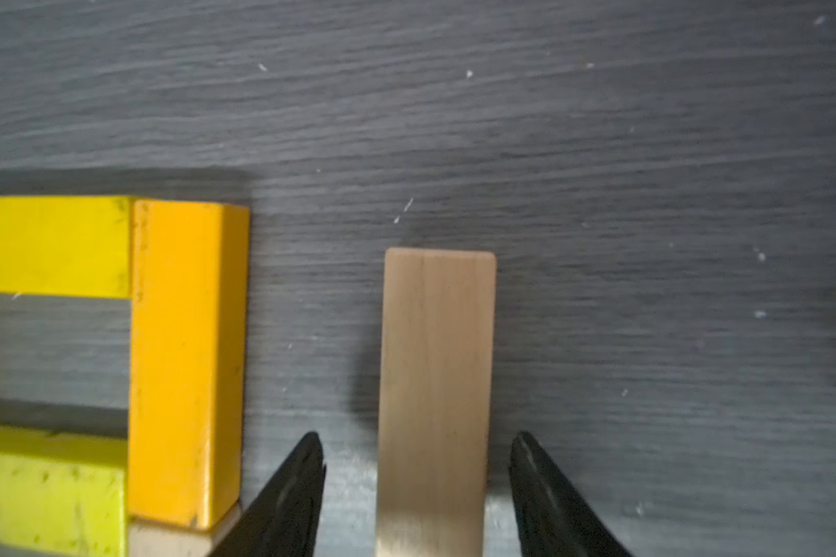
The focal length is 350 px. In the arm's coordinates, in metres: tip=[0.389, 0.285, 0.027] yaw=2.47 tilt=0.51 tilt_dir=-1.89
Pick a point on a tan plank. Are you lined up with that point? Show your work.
Tan plank: at (434, 395)
Spot straight below the gripper: (428, 448)
Error right in the picture ≈ 0.002 m
Error up in the picture ≈ 0.015 m
Picture right, in the arm's axes = (cos(yaw), sin(yaw)) = (cos(2.47), sin(2.47)) = (-0.783, 0.622)
Picture up, in the arm's axes = (-sin(yaw), cos(yaw)) = (-0.622, -0.783)
Move = error right × picture right + error up × picture up = 0.002 × (-0.783, 0.622) + 0.015 × (-0.622, -0.783) = (-0.011, -0.011) m
New position = tip + move = (0.389, 0.285) + (-0.011, -0.011) = (0.378, 0.274) m
Length of the move = √((-0.011)² + (-0.011)²) = 0.016 m
Lined up (within 0.02 m)? 0.016 < 0.02, so yes
